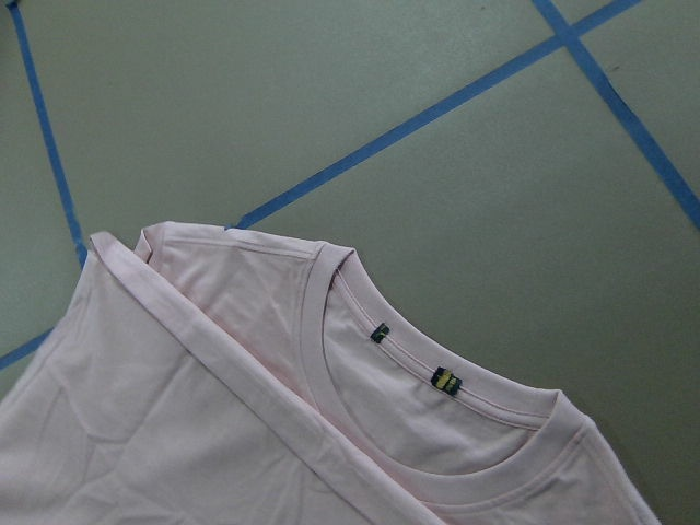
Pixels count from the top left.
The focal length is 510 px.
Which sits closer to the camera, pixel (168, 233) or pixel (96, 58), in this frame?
Pixel (168, 233)
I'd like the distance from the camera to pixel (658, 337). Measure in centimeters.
About 28.0 cm
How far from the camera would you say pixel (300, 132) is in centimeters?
About 37.7 cm
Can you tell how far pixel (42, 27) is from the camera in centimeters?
About 48.8 cm
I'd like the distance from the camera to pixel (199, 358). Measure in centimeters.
About 35.8 cm
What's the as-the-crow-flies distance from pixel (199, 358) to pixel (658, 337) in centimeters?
About 29.0 cm
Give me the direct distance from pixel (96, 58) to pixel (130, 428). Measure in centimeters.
About 32.6 cm
